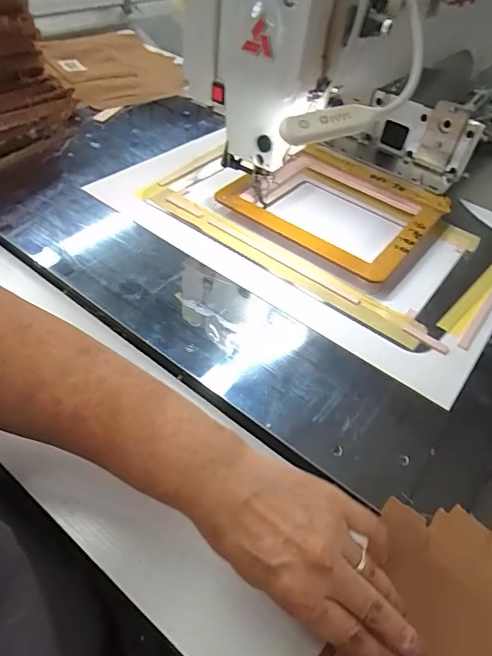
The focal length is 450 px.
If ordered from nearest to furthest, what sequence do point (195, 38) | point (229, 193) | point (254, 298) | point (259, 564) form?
1. point (259, 564)
2. point (195, 38)
3. point (229, 193)
4. point (254, 298)

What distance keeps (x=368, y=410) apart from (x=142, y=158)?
1.574ft

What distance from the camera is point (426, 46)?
0.582 meters

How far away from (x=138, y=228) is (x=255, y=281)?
153 mm

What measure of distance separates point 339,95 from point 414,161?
8.96 inches

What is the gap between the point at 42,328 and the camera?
0.292 metres

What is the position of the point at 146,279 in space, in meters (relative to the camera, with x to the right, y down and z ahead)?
(-0.106, -0.052, 0.475)

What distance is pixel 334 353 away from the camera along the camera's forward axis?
43.4 centimetres

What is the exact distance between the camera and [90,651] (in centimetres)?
30.0

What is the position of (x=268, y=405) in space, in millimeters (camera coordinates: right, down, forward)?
(20, 67, 388)

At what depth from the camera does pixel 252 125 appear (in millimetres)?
465

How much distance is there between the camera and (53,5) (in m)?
1.154

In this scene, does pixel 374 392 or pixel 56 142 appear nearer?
pixel 374 392

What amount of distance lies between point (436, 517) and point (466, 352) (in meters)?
0.184

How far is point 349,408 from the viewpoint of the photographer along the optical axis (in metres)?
0.392

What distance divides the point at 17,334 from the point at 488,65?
0.933 metres

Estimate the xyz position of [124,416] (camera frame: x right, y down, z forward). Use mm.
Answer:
(-76, 55, 280)

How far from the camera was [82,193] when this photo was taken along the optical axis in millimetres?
561

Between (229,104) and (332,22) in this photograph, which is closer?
(332,22)

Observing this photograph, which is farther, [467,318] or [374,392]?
[467,318]

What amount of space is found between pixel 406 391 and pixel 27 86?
0.643 m

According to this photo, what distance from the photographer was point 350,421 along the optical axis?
15.13 inches

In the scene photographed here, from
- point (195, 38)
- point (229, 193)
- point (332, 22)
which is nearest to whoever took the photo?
point (332, 22)
